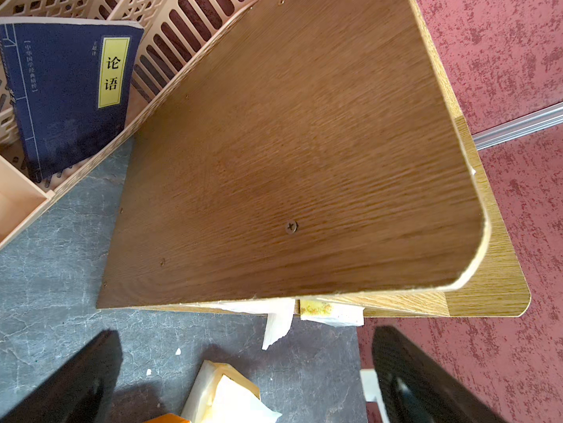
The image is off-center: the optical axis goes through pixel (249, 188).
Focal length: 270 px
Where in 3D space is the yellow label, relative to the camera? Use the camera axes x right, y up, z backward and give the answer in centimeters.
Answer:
(-14.8, 14.7, -29.7)
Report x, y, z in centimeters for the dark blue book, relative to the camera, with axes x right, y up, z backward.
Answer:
(-18.0, 12.2, -26.6)
